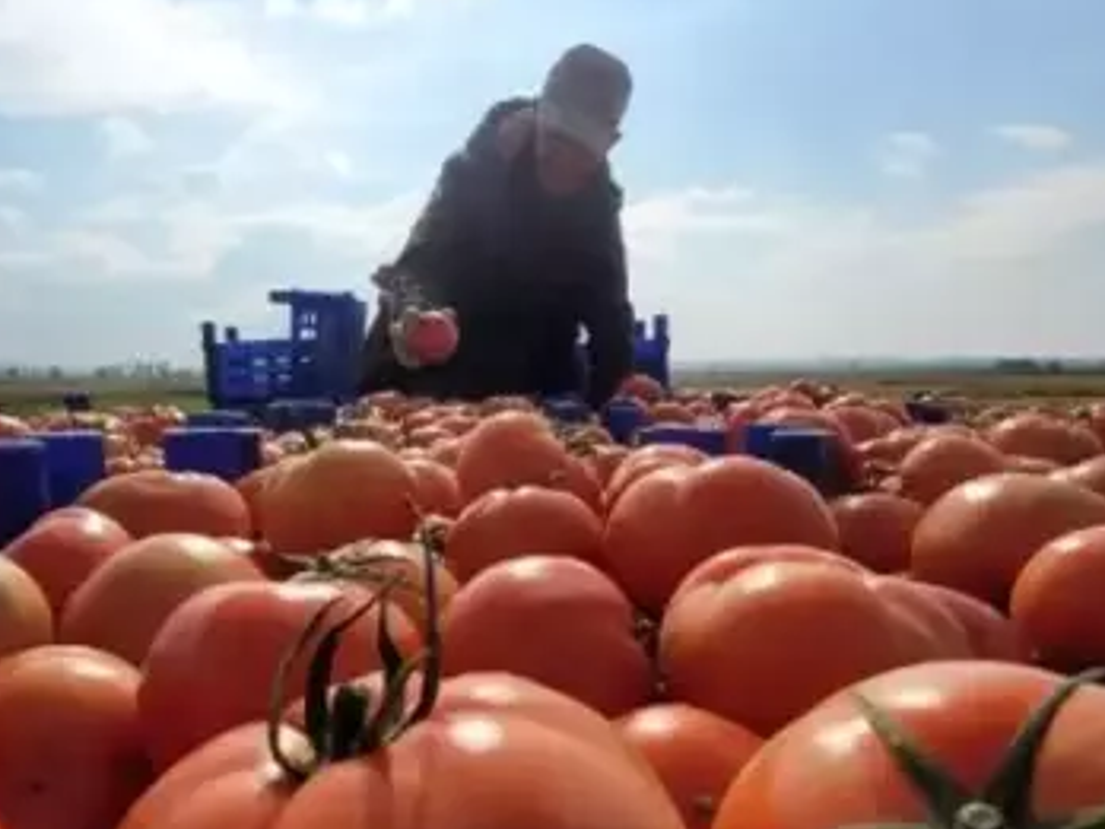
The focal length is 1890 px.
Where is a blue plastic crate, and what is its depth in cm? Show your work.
Position in the image: (290, 354)
Edges: (204, 382), (363, 328)
Size in pixels = √((363 − 204)² + (382 − 328)²) = 168 px
Real size ≈ 34.6 cm
Depth = focal length × real size ÷ size in pixels = 1890 × 34.6 ÷ 168 = 389.2 cm
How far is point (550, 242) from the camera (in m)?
3.90
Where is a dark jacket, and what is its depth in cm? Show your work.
Position in the image: (509, 281)
Edges: (490, 395), (528, 100)
Size in pixels = √((528 − 490)² + (395 − 100)²) = 297 px
Real size ≈ 61.6 cm
Depth = focal length × real size ÷ size in pixels = 1890 × 61.6 ÷ 297 = 392.0 cm
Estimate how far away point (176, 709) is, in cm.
134.6
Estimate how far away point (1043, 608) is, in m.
1.47
